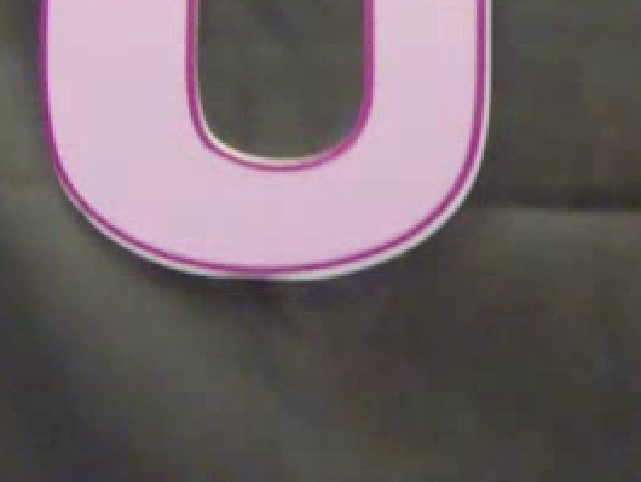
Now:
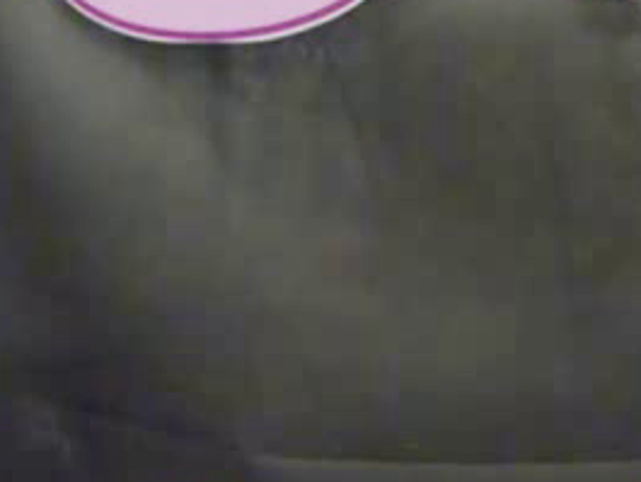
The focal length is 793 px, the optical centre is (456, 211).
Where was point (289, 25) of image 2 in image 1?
[346, 261]
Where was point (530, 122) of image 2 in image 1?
[612, 349]
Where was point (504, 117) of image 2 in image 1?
[584, 346]
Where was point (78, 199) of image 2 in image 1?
[126, 427]
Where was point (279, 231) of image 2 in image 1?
[346, 463]
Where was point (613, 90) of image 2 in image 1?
out of view
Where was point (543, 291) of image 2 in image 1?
out of view
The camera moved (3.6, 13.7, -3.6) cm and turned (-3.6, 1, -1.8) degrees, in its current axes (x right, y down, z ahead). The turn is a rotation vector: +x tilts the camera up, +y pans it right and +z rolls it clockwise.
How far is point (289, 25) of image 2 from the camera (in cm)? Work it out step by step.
Same point in image 1: (346, 261)
Lens distortion: too large to triangulate
Depth ≈ 49.6 cm
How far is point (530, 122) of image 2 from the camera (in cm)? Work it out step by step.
Same point in image 1: (612, 349)
Lens distortion: too large to triangulate
Depth ≈ 51.8 cm
